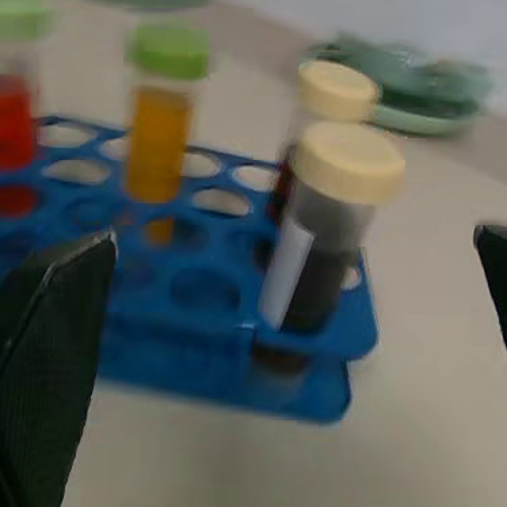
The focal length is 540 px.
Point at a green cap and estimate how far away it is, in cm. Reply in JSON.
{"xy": [167, 50], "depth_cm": 20.8}
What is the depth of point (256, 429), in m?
0.214
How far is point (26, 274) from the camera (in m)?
0.072
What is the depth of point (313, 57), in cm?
57.1
